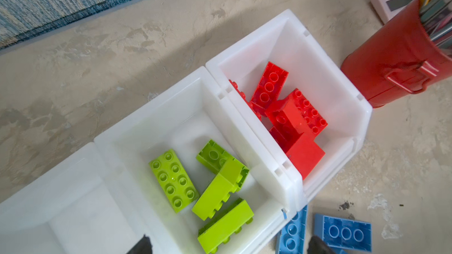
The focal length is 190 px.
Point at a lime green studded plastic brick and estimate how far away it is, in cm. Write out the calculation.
Location: (168, 169)
Opposite edges: (159, 156), (188, 204)
Apparent size = sqrt((188 - 159)**2 + (204 - 156)**2) = 56 px
Real size ~ 6.2 cm
Depth = focal length * real size / apparent size = 190 * 6.2 / 56 = 21.0 cm
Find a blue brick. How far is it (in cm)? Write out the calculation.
Location: (344, 234)
Opposite edges: (314, 228), (371, 238)
Apparent size = sqrt((371 - 314)**2 + (238 - 228)**2) = 58 px
Real size ~ 7.0 cm
Depth = focal length * real size / apparent size = 190 * 7.0 / 58 = 22.9 cm
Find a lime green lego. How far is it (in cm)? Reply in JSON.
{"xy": [228, 223], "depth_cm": 20.4}
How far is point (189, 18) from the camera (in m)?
0.291
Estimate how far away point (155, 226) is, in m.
0.157
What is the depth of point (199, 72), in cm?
18.8
